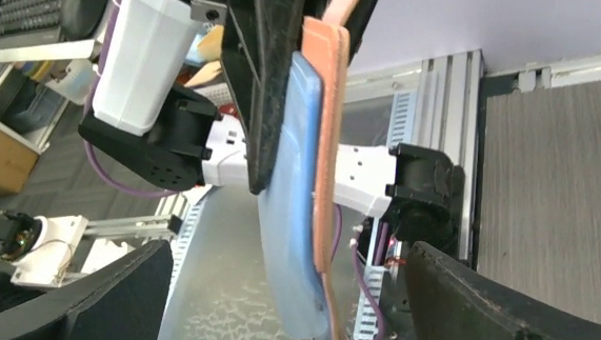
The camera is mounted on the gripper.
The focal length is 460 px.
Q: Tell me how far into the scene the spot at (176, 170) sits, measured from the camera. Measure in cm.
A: approx. 44.5 centimetres
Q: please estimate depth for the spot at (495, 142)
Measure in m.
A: approx. 0.604 metres
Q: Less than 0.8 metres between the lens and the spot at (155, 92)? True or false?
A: true
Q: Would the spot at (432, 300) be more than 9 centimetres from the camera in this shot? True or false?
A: true
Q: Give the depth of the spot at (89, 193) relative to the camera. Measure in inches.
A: approx. 104.6 inches
